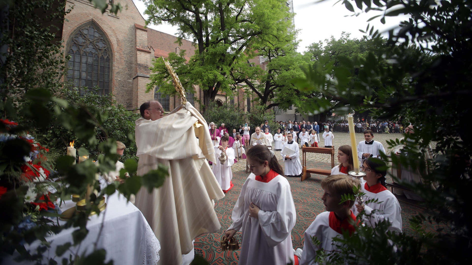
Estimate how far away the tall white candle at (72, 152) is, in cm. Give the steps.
Edges: (72, 140), (72, 164)
Real size ≈ 20.2 cm
Size in pixels = 164 - 140 = 24 px
Focal length ≈ 220 px
Distance = focal length · real size / size in pixels = 220 · 20.2 / 24 = 185.2 cm
